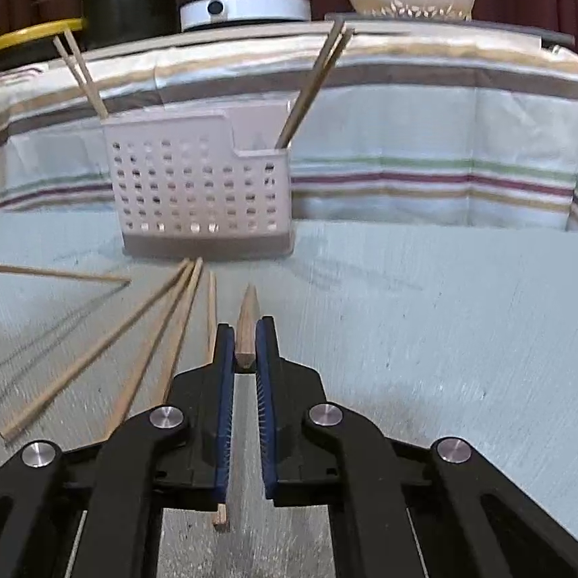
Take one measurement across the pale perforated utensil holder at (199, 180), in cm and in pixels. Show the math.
Actual size ≈ 14.9 cm
Edges: (195, 107), (204, 256)
Size in the image = √((204 - 195)² + (256 - 107)²) = 149 px
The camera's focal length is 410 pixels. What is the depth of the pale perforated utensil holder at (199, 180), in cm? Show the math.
Depth = focal length × actual size / size in the image = 410 × 14.9 / 149 = 41.0 cm
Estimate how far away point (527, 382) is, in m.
0.208
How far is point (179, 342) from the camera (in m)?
0.290
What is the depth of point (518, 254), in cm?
36.0
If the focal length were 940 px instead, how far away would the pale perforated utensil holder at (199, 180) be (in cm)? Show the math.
Depth = focal length × actual size / size in the image = 940 × 14.9 / 149 = 94.0 cm
